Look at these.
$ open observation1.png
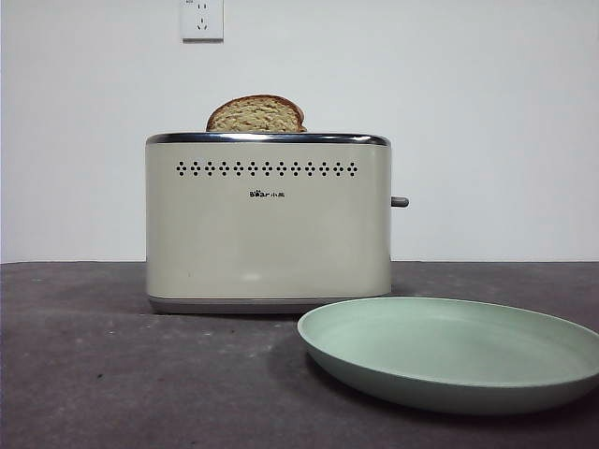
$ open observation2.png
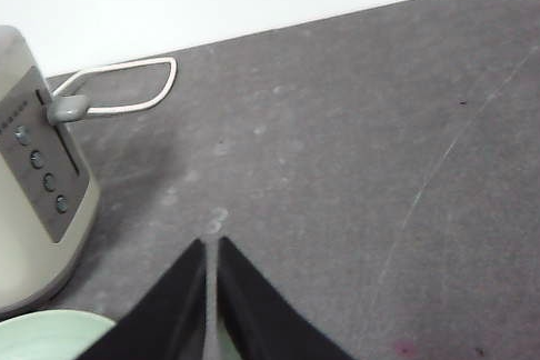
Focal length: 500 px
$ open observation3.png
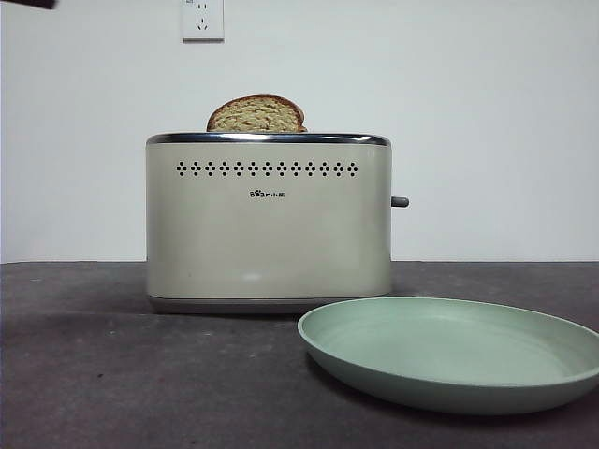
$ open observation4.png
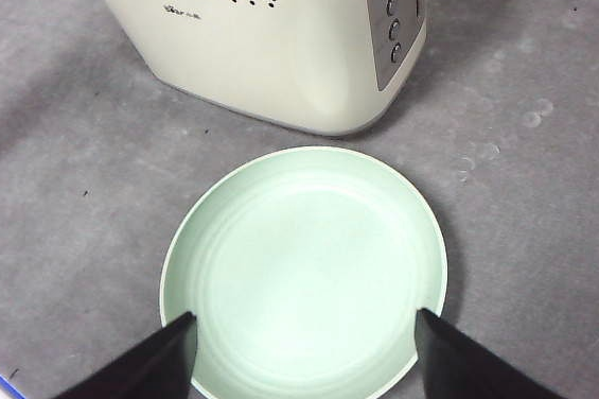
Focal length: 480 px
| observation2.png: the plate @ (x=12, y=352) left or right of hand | left |
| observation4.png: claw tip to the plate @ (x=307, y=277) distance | 22.7 centimetres |
